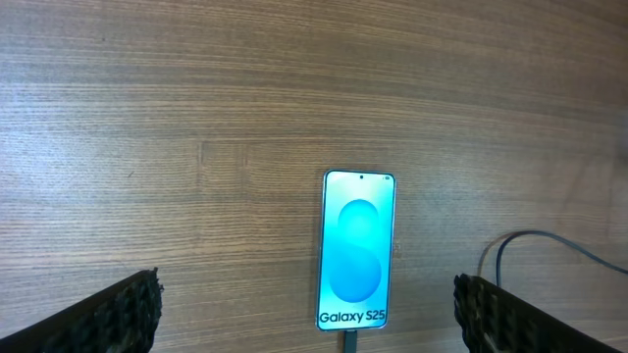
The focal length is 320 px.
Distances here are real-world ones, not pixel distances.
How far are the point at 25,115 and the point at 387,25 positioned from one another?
1.029 ft

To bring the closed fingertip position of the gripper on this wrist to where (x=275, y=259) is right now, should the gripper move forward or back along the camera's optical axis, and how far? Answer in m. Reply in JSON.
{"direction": "forward", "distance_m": 0.186}

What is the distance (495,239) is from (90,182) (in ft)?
1.276

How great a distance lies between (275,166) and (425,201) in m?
0.156

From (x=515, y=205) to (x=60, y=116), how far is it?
43.9 centimetres

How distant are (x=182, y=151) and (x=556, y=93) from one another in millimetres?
416

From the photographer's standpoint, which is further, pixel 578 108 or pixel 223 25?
pixel 578 108

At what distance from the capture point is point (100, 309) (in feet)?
0.231

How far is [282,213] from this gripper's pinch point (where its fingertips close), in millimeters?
190

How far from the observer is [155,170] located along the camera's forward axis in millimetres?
256

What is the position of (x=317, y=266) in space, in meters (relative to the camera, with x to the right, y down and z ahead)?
(0.003, 0.081, 0.291)

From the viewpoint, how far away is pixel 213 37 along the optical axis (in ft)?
0.881

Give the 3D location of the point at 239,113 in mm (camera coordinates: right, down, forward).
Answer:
(-64, -55, 274)

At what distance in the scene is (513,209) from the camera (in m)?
0.351

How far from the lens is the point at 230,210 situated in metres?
0.271

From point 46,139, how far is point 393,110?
29.2cm

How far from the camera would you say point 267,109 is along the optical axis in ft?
0.919

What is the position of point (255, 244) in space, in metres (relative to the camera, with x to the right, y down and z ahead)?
(-0.051, 0.058, 0.277)

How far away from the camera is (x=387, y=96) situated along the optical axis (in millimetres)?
311

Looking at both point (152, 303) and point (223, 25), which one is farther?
point (223, 25)

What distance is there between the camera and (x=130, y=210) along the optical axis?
25.0cm

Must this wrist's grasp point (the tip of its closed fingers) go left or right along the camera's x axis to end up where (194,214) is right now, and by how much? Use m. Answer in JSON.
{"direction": "left", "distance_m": 0.098}

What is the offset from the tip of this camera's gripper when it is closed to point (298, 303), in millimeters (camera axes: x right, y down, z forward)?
(-13, 80, 191)

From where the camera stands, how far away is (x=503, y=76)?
1.146 ft

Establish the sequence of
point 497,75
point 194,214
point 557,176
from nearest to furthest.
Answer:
point 194,214 < point 497,75 < point 557,176

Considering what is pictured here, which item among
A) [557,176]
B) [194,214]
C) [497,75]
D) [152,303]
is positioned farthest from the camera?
[557,176]

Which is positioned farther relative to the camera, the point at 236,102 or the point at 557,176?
the point at 557,176
